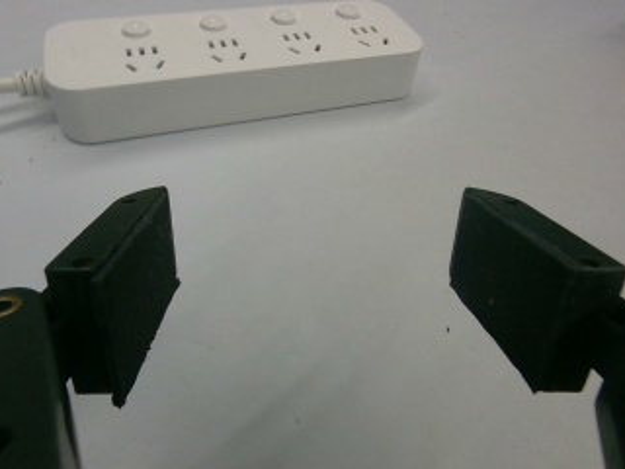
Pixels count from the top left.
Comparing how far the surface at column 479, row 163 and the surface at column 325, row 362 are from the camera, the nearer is the surface at column 325, row 362.
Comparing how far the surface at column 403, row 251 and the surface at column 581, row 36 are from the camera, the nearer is the surface at column 403, row 251.
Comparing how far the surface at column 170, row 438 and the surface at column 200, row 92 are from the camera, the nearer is the surface at column 170, row 438.
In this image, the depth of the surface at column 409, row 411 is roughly 5.8 inches.
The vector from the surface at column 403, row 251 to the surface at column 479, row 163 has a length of 3.2 inches.
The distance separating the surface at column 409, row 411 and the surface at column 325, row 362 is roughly 1.3 inches.
